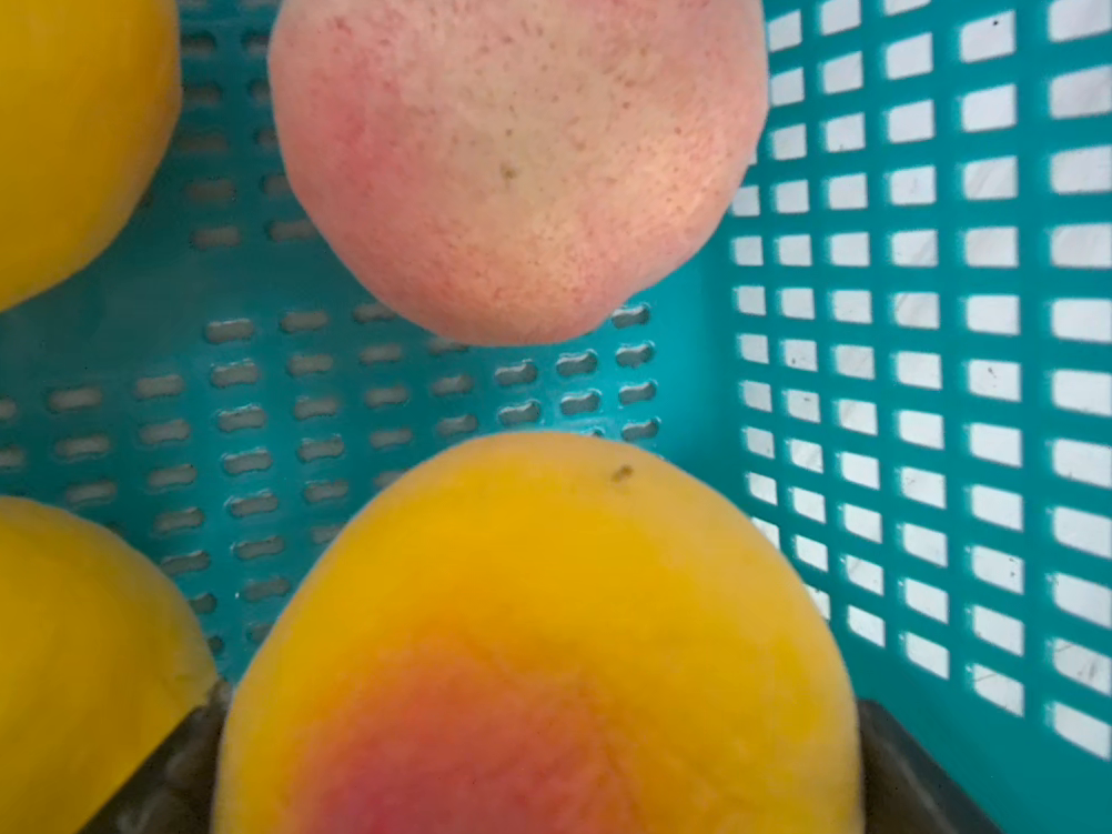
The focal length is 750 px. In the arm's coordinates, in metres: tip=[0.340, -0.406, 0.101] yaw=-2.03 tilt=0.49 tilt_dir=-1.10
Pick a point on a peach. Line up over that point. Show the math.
Peach: pixel (516, 66)
Where the gripper would land: (414, 523)
Offset right in the image ~ 0.001 m
Offset up in the image ~ 0.077 m
Image right, in the arm's axes = (cos(yaw), sin(yaw)) = (cos(-2.03), sin(-2.03)) = (-0.443, -0.896)
Image up, in the arm's axes = (-sin(yaw), cos(yaw)) = (0.896, -0.443)
Move = offset right * image right + offset up * image up = 0.001 * (-0.443, -0.896) + 0.077 * (0.896, -0.443) = (0.069, -0.035) m
New position = tip + move = (0.340, -0.406) + (0.069, -0.035) = (0.409, -0.441) m
Distance to move = sqrt(0.069**2 + (-0.035)**2) = 0.077 m
Lined up before moving (within 0.02 m)? 0.077 >= 0.02, so no
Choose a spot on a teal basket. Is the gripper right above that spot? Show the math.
Teal basket: pixel (974, 352)
Where the gripper would land: (414, 523)
Offset right in the image ~ 0.085 m
Offset up in the image ~ 0.040 m
Image right, in the arm's axes = (cos(yaw), sin(yaw)) = (cos(-2.03), sin(-2.03)) = (-0.443, -0.896)
Image up, in the arm's axes = (-sin(yaw), cos(yaw)) = (0.896, -0.443)
Move = offset right * image right + offset up * image up = 0.085 * (-0.443, -0.896) + 0.040 * (0.896, -0.443) = (-0.002, -0.094) m
New position = tip + move = (0.340, -0.406) + (-0.002, -0.094) = (0.338, -0.500) m
Distance to move = sqrt((-0.002)**2 + (-0.094)**2) = 0.094 m
Lined up (within 0.02 m)? 0.094 >= 0.02, so no
